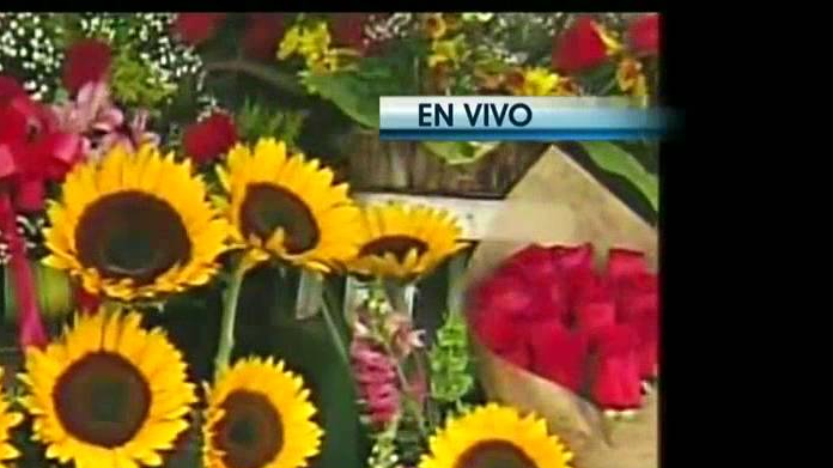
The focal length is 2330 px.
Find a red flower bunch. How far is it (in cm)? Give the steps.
Pixel: (575, 321)
Endpoints: (476, 287), (657, 350)
Span in the image = √((657 − 476)² + (350 − 287)²) = 192 px
True span ≈ 16.4 cm
Distance from the camera = focal length × true span / span in the image = 2330 × 16.4 / 192 = 199.0 cm
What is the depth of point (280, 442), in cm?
199.5
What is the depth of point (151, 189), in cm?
199.6
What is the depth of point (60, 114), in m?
1.999
